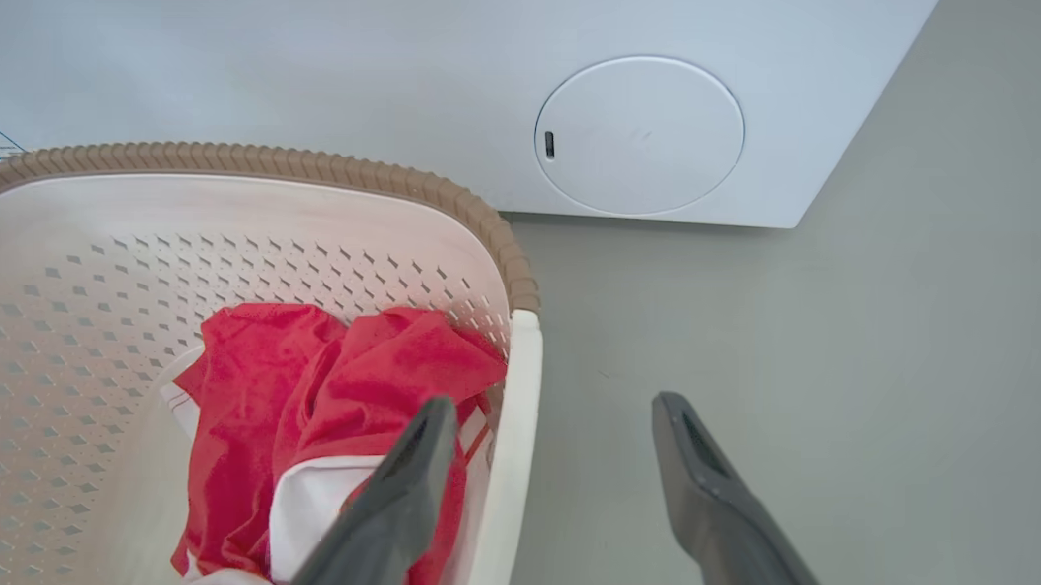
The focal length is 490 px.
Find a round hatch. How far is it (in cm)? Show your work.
Location: (640, 136)
Edge pixels: (534, 136), (743, 136)
Span in pixels = 743 - 534 = 209 px
Real span ≈ 10.9 cm
Depth = focal length × real span / span in pixels = 490 × 10.9 / 209 = 25.6 cm
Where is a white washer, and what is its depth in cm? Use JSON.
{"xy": [305, 45], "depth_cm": 22.8}
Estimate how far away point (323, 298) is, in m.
0.26
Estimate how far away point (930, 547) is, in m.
0.28
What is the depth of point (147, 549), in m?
0.29
